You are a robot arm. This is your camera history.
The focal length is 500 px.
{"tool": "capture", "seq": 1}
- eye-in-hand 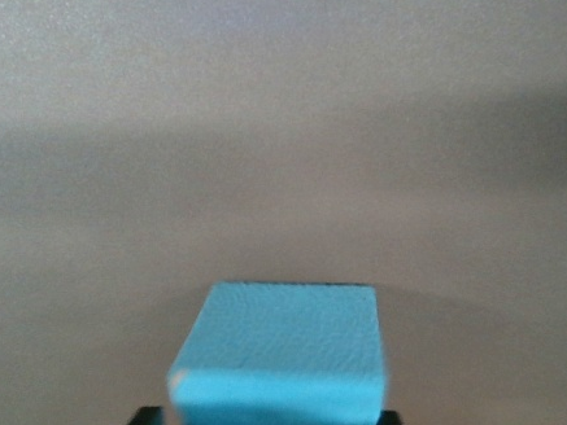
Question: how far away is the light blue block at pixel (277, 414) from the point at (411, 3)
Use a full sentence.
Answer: The direct distance between the point at (411, 3) and the light blue block at pixel (277, 414) works out to 127 millimetres.

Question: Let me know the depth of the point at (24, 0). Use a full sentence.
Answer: In camera coordinates, the point at (24, 0) has a depth of 164 millimetres.

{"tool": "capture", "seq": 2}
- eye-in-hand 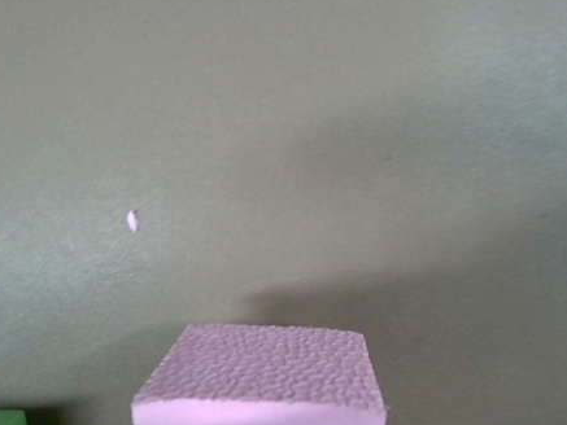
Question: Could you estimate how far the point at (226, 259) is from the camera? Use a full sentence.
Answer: The z-distance from the camera to the point at (226, 259) is 214 millimetres.

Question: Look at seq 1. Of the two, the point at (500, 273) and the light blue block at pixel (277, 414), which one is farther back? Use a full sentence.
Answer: Seen from the camera, of the point at (500, 273) and the light blue block at pixel (277, 414) the further one is the point at (500, 273).

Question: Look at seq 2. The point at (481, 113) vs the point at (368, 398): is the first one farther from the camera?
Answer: yes

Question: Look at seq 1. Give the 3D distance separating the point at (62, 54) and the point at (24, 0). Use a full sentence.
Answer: The actual distance between the point at (62, 54) and the point at (24, 0) is close to 18 millimetres.

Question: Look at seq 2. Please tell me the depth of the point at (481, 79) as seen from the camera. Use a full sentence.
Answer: The scene depth at the point at (481, 79) is 210 millimetres.

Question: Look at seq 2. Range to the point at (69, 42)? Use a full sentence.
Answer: The camera sees the point at (69, 42) at a depth of 211 millimetres.

